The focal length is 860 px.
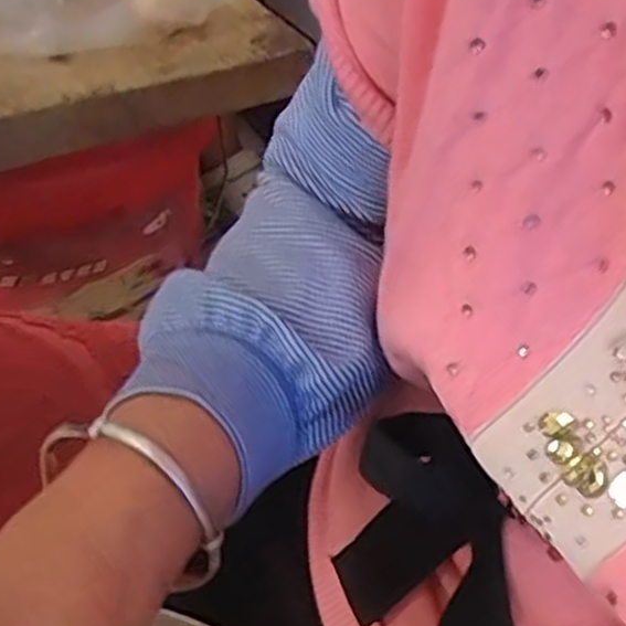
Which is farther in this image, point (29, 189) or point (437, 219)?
point (29, 189)

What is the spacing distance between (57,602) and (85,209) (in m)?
0.480

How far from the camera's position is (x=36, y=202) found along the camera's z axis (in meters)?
0.621

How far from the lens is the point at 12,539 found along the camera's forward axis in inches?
9.03

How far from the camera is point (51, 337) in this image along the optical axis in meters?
0.384

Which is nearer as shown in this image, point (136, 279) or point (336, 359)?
point (336, 359)

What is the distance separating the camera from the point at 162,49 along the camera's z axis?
64.0 cm

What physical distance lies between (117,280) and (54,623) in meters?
0.524

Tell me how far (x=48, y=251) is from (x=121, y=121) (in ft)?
0.419

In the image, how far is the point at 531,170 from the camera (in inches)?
8.57

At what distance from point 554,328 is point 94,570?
0.135m

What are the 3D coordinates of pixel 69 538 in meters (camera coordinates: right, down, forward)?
(-0.064, 0.059, 0.229)

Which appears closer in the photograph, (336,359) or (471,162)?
(471,162)

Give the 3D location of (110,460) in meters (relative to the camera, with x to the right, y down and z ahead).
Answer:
(-0.060, 0.044, 0.258)

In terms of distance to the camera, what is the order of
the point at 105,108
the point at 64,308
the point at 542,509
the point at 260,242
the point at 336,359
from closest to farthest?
the point at 542,509, the point at 336,359, the point at 260,242, the point at 105,108, the point at 64,308

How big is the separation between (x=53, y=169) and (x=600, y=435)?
48.3 centimetres

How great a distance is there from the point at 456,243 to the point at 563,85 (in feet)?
0.172

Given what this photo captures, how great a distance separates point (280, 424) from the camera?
0.297 meters

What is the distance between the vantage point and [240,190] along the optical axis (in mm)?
752

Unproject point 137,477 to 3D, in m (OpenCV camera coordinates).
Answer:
(-0.051, 0.048, 0.251)

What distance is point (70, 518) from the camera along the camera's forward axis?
237mm

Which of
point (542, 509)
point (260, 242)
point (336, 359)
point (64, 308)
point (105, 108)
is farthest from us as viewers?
point (64, 308)

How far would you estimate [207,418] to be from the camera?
0.273 meters
